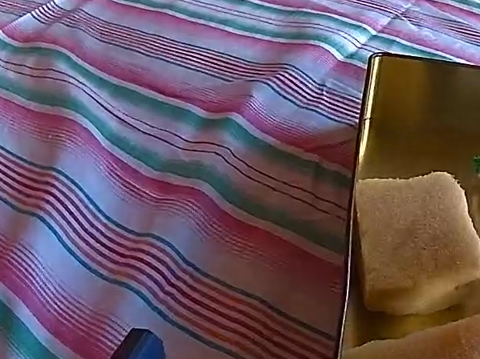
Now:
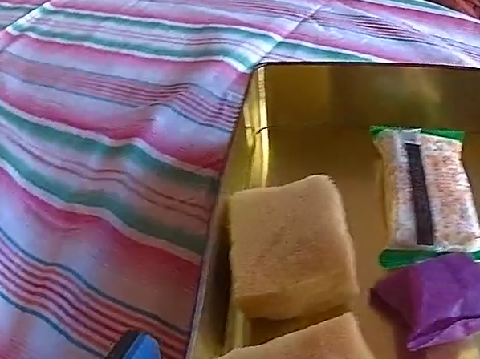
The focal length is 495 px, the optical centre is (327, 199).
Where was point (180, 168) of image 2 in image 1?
[281, 149]
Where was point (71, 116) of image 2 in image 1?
[158, 83]
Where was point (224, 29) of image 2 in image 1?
[316, 15]
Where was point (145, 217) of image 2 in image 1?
[247, 195]
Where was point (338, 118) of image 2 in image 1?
[442, 119]
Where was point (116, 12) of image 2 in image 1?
out of view
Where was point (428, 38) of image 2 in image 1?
out of view
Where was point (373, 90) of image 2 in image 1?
out of view
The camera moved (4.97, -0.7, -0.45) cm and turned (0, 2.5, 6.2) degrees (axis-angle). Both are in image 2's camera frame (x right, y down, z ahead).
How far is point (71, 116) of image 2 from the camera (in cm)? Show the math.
In image 1: (158, 83)
Lens distortion: too large to triangulate
Depth by eye ≈ 33.9 cm
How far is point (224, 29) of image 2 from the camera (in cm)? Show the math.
In image 1: (316, 15)
Lens distortion: too large to triangulate
Depth by eye ≈ 43.3 cm
